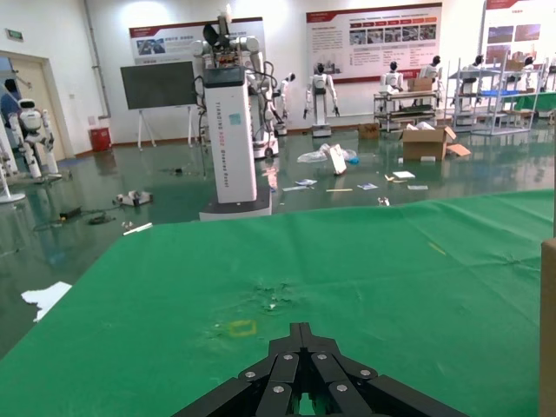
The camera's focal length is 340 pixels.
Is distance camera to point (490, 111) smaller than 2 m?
no
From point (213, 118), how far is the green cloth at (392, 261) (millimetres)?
around 1878 mm
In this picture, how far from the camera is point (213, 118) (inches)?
around 87.7 in
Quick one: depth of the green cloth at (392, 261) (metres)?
around 0.581 m
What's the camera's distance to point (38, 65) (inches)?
around 211.0 in
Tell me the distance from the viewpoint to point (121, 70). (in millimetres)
around 6053 mm
